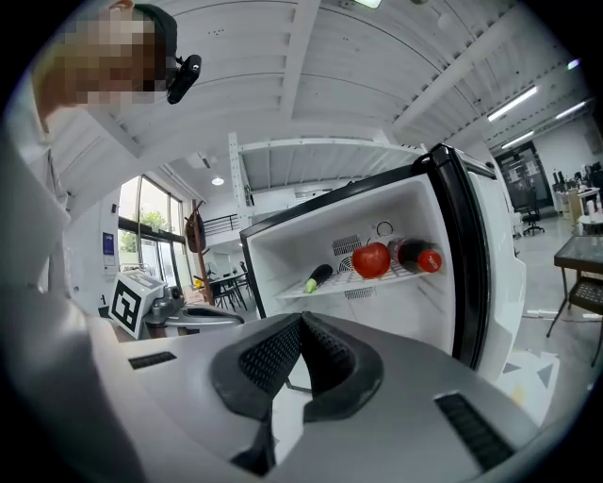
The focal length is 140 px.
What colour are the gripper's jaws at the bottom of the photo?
The gripper's jaws are black.

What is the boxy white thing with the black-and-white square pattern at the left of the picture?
It is a white block or panel with a printed black-and-white marker on it.

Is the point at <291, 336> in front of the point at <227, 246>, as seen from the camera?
Yes.

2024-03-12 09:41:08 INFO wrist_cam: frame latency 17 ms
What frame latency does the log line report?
The log line reports a frame latency of 17 ms.

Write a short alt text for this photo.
A gripper's black jaws point towards an open fridge with a few items on its shelf, in a bright white room.

